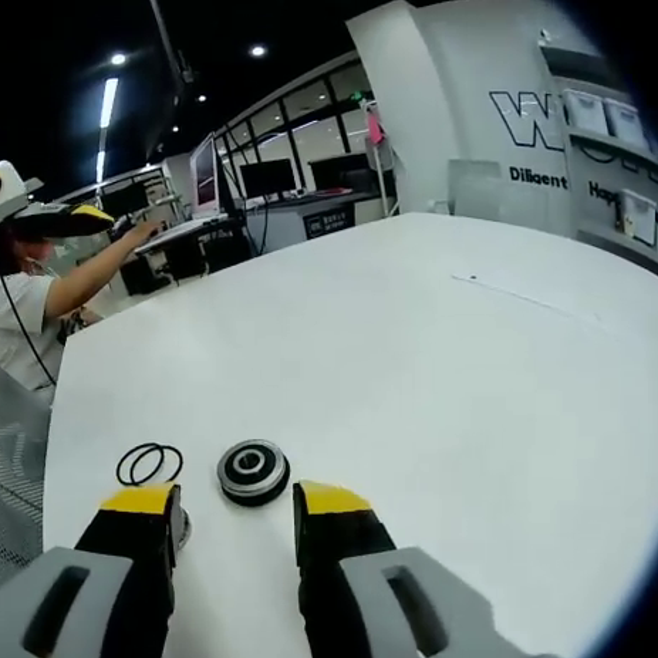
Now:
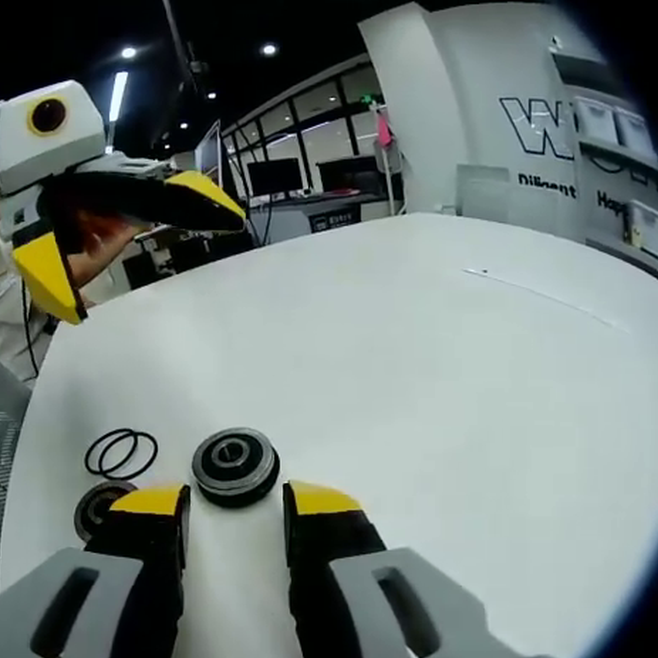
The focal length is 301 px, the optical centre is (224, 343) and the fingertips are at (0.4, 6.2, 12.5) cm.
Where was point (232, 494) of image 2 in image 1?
[251, 495]
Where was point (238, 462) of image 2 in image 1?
[255, 469]
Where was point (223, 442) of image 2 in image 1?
[243, 452]
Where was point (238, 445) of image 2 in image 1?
[255, 455]
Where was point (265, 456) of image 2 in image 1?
[277, 464]
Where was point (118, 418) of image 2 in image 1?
[141, 432]
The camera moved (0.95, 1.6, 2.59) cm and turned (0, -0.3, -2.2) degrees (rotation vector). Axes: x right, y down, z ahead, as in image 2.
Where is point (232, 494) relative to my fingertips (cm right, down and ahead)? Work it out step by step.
Same point in image 1: (251, 495)
Lens distortion: too large to triangulate
Estimated depth ≈ 12.4 cm
Right of the camera ≈ 0.4 cm
Down from the camera ≈ 6.8 cm
Offset = (right, down, depth) − fingertips = (0.4, 6.8, 12.4) − (0.4, 6.2, 12.5) = (0.0, 0.6, -0.1) cm
Is that point where the fingertips would close? yes
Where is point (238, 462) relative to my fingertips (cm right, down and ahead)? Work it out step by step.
Same point in image 1: (255, 469)
Lens distortion: too large to triangulate
Estimated depth ≈ 13.2 cm
Right of the camera ≈ 0.6 cm
Down from the camera ≈ 5.5 cm
Offset = (right, down, depth) − fingertips = (0.6, 5.5, 13.2) − (0.4, 6.2, 12.5) = (0.2, -0.7, 0.7) cm
Is that point where the fingertips would close? maybe
